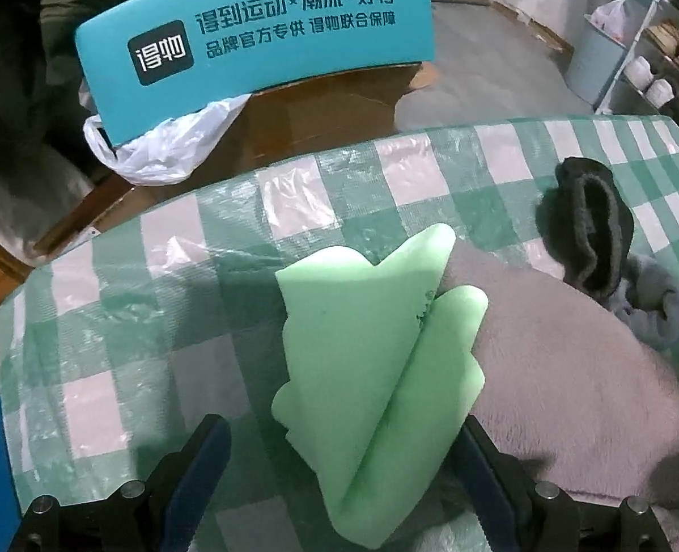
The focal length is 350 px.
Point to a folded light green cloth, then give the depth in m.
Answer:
(381, 375), 0.105 m

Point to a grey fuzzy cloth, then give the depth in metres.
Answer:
(568, 375), 0.099 metres

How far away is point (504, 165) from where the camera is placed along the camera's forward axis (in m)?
0.172

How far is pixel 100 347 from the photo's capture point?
0.128 meters

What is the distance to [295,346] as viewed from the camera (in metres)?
0.123

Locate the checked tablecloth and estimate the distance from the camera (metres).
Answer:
(143, 307), 0.137 metres

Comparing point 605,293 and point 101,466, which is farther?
point 605,293

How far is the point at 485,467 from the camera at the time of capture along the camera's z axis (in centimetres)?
7.6

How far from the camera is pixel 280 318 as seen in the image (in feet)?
0.467

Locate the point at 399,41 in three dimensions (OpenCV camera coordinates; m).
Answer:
(0.062, -0.250, 0.302)

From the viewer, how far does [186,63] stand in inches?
9.68

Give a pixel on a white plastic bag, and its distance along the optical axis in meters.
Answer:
(160, 142), 0.276 meters

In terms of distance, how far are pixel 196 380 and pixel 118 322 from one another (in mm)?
47

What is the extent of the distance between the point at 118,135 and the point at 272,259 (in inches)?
9.71

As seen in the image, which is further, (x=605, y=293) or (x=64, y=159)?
(x=64, y=159)

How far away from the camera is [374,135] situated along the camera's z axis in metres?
0.454

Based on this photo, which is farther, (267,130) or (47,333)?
(267,130)

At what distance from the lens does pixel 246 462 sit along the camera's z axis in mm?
118

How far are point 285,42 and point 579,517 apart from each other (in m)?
0.363

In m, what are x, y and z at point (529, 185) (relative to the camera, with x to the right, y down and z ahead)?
(0.106, -0.054, 0.172)

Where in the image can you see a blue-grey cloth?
(653,301)

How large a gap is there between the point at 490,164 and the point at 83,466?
24.8 centimetres

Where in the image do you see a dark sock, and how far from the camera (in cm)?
(590, 227), 13.3 cm
